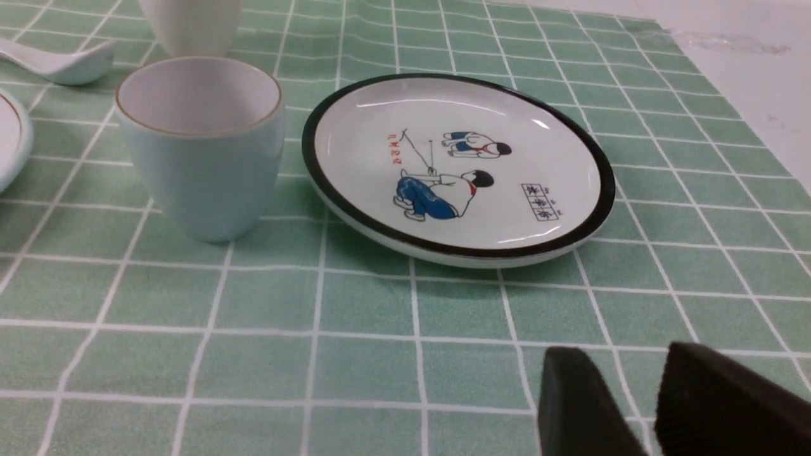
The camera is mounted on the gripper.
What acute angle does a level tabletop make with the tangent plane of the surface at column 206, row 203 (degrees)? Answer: 77
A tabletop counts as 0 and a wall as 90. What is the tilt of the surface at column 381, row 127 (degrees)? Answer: 11
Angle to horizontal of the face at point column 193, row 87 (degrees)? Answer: 80
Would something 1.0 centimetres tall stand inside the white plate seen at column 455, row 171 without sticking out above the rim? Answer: Yes.
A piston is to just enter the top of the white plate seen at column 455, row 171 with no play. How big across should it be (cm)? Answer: 17.9
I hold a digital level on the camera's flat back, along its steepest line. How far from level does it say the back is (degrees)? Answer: 48
